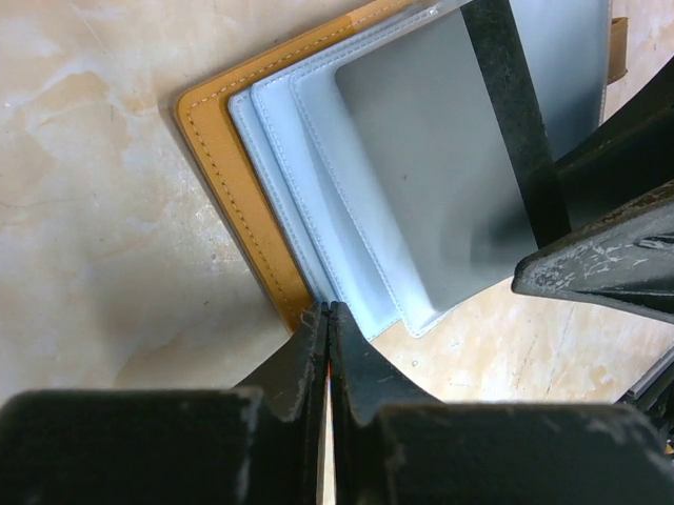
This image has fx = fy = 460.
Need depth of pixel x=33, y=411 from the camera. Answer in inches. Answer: roughly 1.3 inches
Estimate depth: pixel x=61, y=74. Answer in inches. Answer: roughly 3.9 inches
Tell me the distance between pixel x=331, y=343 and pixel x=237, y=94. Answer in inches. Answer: roughly 2.7 inches
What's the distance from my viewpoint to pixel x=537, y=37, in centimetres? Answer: roughly 15.5 centimetres
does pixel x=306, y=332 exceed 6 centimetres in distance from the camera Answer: yep
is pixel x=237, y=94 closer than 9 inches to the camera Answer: yep
